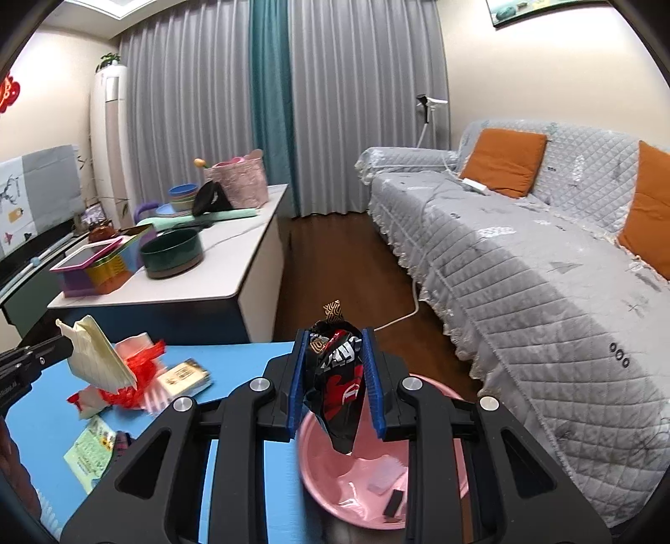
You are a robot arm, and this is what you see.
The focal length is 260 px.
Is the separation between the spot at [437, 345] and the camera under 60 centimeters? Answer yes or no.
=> No
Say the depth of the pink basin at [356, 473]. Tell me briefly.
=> About 42.5 centimeters from the camera.
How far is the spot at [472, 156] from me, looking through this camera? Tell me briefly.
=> Roughly 122.3 centimeters.
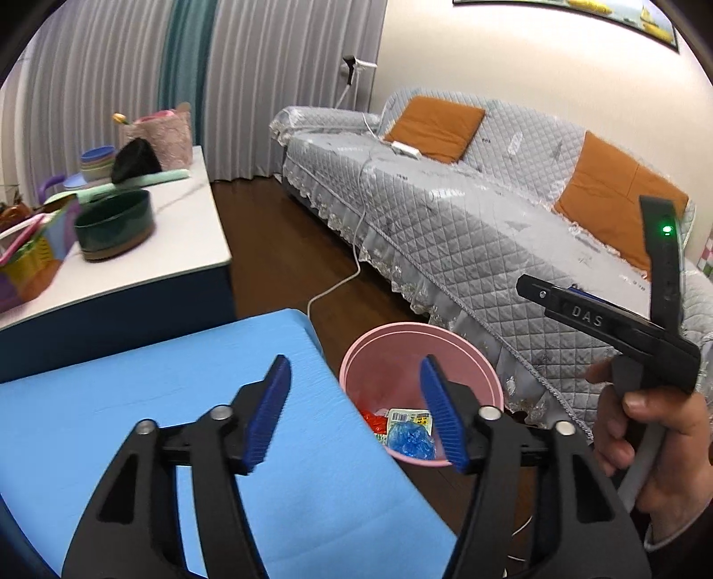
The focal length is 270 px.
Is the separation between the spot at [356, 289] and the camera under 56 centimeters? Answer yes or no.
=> No
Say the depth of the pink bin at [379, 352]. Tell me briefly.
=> About 45.4 centimeters from the camera.
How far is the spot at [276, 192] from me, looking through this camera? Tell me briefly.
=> Roughly 174.0 centimeters.
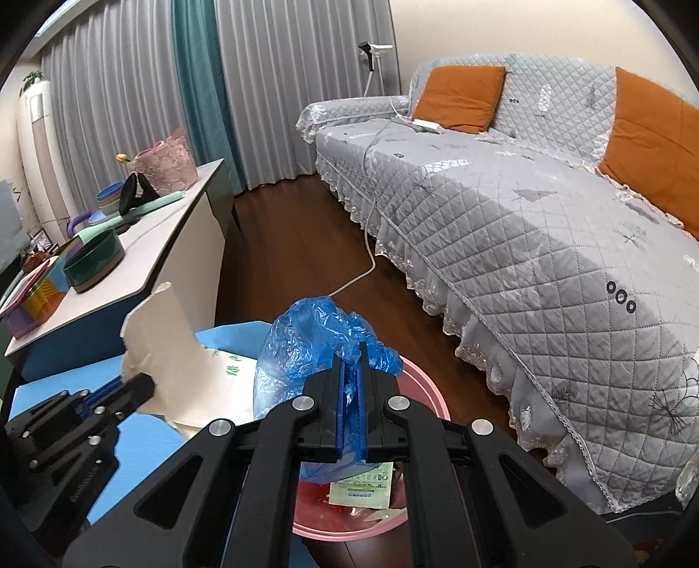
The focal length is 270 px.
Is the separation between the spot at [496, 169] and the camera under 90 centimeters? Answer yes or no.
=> Yes
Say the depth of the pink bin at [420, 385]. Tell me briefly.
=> About 30.2 centimeters from the camera.
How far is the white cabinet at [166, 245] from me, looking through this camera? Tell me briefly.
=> Roughly 38.9 centimeters.
